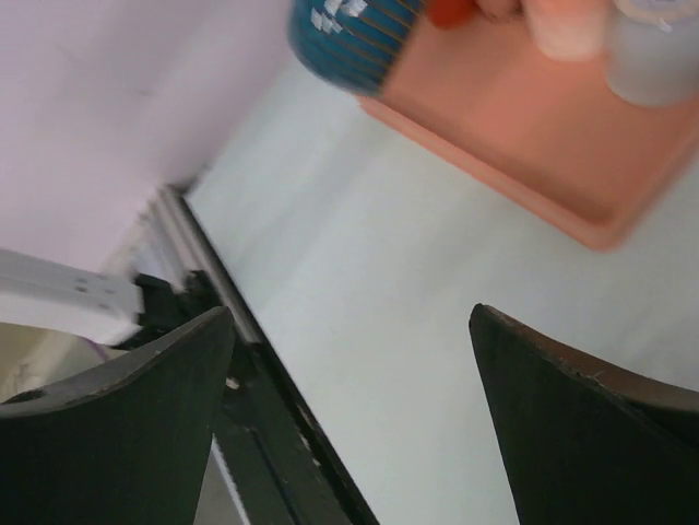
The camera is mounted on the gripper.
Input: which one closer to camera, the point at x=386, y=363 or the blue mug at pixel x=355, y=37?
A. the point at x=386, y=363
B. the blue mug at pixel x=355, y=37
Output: B. the blue mug at pixel x=355, y=37
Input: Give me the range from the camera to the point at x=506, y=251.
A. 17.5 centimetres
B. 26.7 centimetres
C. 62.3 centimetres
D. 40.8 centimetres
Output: D. 40.8 centimetres
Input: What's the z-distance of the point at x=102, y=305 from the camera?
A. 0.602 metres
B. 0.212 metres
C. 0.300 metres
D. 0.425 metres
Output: D. 0.425 metres
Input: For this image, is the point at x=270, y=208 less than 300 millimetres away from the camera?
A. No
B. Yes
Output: A. No
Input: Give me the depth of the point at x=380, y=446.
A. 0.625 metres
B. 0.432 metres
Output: B. 0.432 metres
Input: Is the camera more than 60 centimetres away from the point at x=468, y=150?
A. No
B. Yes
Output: A. No
